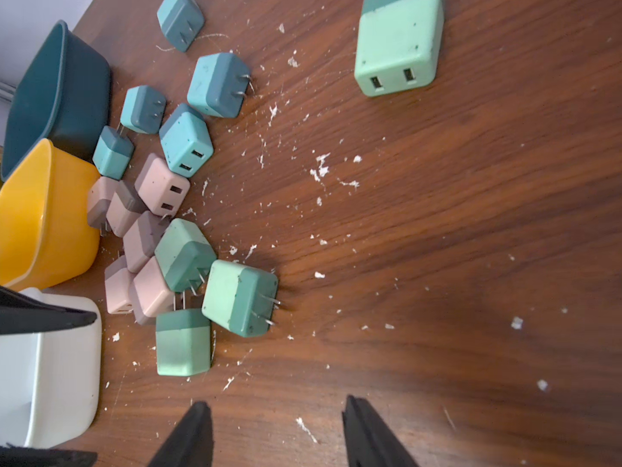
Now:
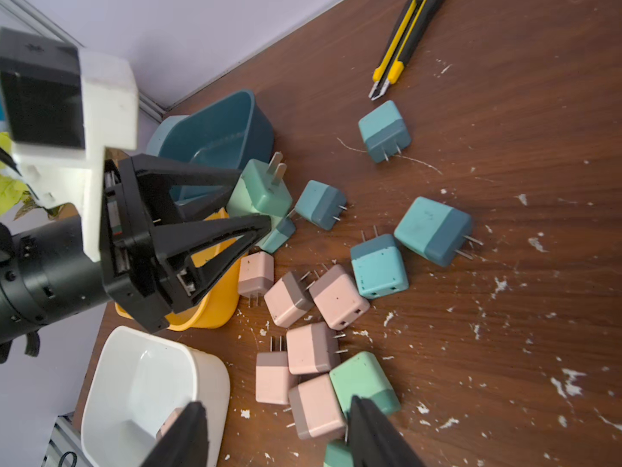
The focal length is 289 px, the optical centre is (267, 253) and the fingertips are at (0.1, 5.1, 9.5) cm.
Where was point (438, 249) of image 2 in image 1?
[214, 94]
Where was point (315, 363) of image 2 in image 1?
[142, 249]
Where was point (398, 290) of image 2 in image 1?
[206, 156]
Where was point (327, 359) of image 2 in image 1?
[152, 240]
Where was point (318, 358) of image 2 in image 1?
[144, 243]
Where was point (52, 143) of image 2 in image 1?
out of view
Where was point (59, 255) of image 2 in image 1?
out of view
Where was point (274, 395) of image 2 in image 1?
[119, 298]
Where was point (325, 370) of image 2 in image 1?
[151, 252]
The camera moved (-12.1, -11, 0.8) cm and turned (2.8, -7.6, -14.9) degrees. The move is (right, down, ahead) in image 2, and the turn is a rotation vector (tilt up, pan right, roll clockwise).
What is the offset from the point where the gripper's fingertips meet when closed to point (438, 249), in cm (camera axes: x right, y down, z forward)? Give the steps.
In image 1: (214, 94)
Lens distortion: small
Without the rotation = (214, 94) rotated by (-2.8, 7.6, 14.9) degrees = (293, 110)
Shift in x = 293 - 438 = -145 px
Pixels from centre = 293 - 267 = 26 px
Depth = (focal length * move right - pixels from centre * move ahead) / shift = (289 * (-12.1) - 26 * 0.8) / (-145) = (-3496.9 - 20.8) / (-145) = -3517.7 / (-145) = 24.3 cm
Right of the camera = (x - centre x) * depth / focal length = (438 - 267) * 24.3 / 289 = 14.4 cm
Down from the camera = (y - centre y) * depth / focal length = (249 - 253) * 24.3 / 289 = -0.3 cm
Offset = (right, down, depth) - fingertips = (14.4, -0.3, 24.3) - (0.1, 5.1, 9.5) = (14.3, -5.4, 14.8) cm
Would the fingertips close on that exact spot? no
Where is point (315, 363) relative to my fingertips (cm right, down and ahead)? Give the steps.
In image 1: (142, 249)
Lens distortion: small
Without the rotation = (142, 249) rotated by (-2.8, 7.6, 14.9) degrees = (188, 237)
Shift in x = 188 - 315 = -127 px
Pixels from centre = 188 - 267 = -79 px
Depth = (focal length * move right - pixels from centre * move ahead) / shift = (289 * (-12.1) - (-79) * 0.8) / (-127) = (-3496.9 - (-63.2)) / (-127) = -3433.7 / (-127) = 27.0 cm
Right of the camera: about 4.4 cm
Down from the camera: about 9.6 cm
Offset = (right, down, depth) - fingertips = (4.4, 9.6, 27.0) - (0.1, 5.1, 9.5) = (4.3, 4.5, 17.5) cm
Would the fingertips close on that exact spot? no
